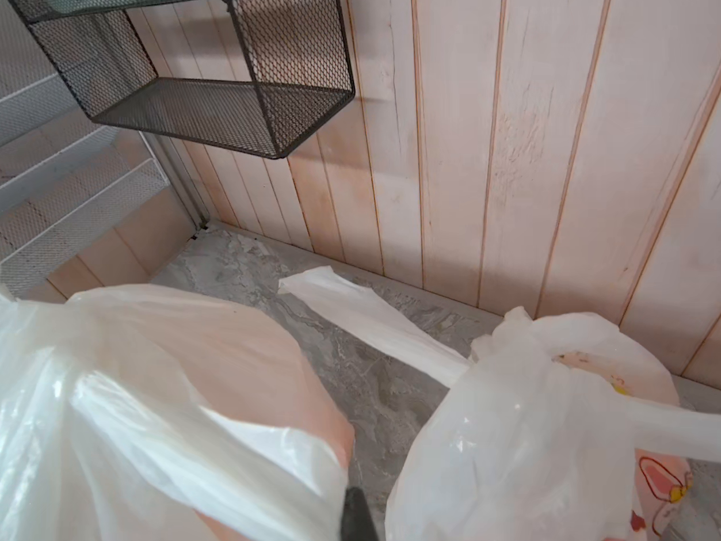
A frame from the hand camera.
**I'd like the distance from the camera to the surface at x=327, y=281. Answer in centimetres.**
Estimated at 28.4 cm.

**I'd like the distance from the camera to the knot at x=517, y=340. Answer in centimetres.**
Estimated at 24.2 cm.

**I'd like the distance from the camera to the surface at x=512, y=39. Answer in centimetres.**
Estimated at 32.5 cm.

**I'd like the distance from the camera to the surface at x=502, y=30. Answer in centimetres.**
Estimated at 32.4 cm.

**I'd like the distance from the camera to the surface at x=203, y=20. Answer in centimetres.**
Estimated at 45.7 cm.

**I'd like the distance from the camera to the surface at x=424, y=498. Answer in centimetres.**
Estimated at 22.6 cm.

